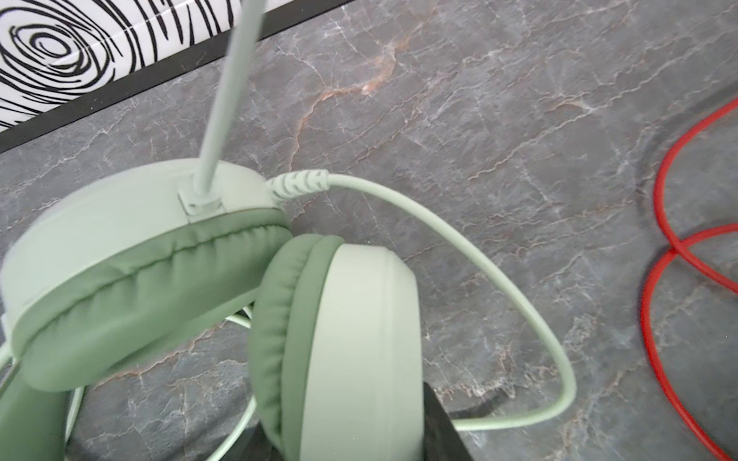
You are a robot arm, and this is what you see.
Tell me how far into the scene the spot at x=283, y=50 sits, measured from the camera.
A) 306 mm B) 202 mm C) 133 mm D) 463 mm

B)

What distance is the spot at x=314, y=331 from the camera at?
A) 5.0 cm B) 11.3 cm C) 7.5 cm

C)

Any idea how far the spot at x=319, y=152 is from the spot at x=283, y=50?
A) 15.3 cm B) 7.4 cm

B)

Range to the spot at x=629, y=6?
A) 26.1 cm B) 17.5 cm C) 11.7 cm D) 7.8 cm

B)

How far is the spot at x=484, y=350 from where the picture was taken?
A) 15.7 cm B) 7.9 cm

A)

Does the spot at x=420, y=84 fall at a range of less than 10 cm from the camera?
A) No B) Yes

A)

